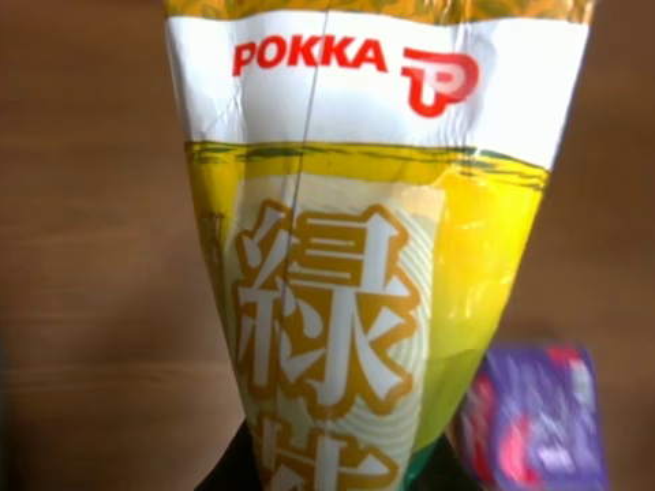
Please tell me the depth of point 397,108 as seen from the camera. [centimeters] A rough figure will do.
Approximately 6 centimeters
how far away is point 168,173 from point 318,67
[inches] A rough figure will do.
Approximately 16 inches
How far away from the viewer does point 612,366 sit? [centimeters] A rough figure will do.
Approximately 50 centimeters
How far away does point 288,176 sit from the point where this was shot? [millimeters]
Approximately 63 millimeters
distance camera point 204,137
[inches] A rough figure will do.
Approximately 3 inches
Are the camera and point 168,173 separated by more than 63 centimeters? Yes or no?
No
